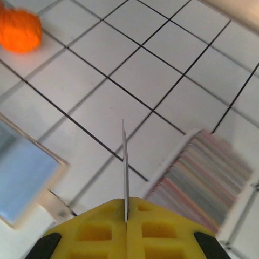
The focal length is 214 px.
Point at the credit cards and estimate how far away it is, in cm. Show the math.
Location: (207, 180)
Edge pixels: (170, 161), (235, 199)
Size in pixels = √((235 − 170)² + (199 − 161)²) = 75 px
True size ≈ 8.8 cm
Depth = focal length × true size ÷ size in pixels = 214 × 8.8 ÷ 75 = 25.1 cm
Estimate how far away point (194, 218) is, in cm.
24.2
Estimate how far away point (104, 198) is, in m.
0.296
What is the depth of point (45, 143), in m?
0.319
